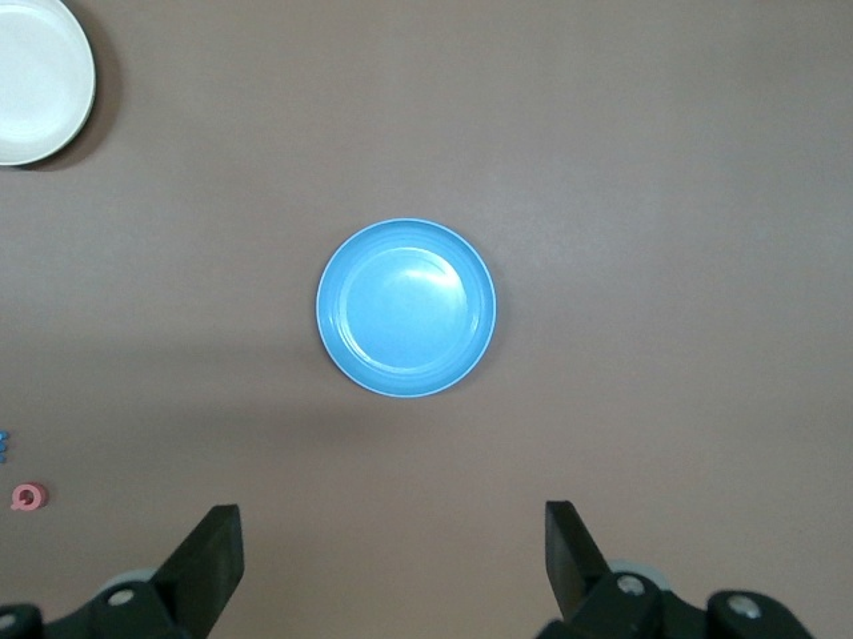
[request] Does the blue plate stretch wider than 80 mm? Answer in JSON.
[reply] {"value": true}
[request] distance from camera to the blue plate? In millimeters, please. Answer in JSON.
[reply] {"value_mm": 586}
